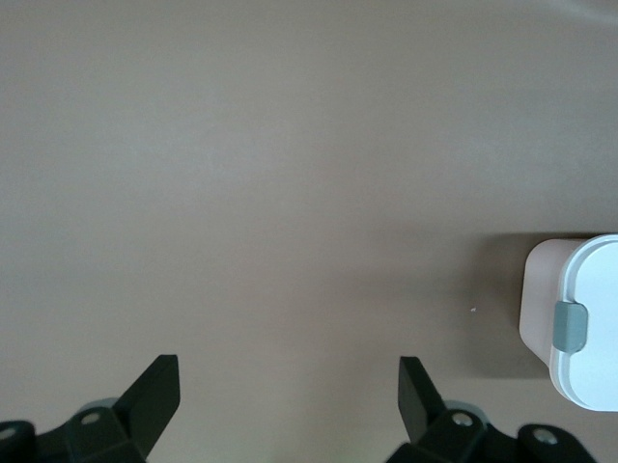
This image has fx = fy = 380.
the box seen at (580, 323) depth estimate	47 cm
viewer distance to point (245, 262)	63 cm
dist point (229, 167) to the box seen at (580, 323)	54 cm
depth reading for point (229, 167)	61 cm
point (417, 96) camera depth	59 cm
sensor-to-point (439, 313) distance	64 cm
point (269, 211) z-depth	62 cm
